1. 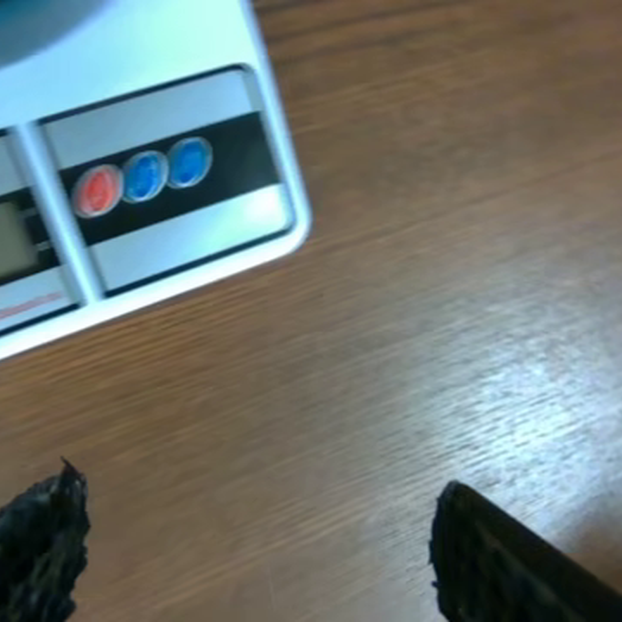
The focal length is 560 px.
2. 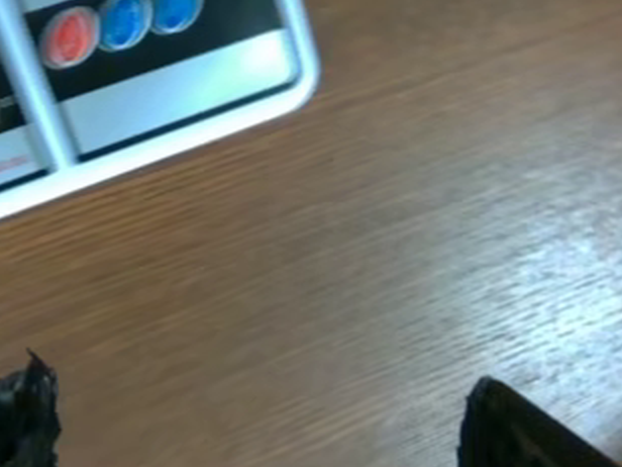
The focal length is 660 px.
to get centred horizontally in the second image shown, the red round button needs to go right.
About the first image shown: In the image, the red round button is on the left.
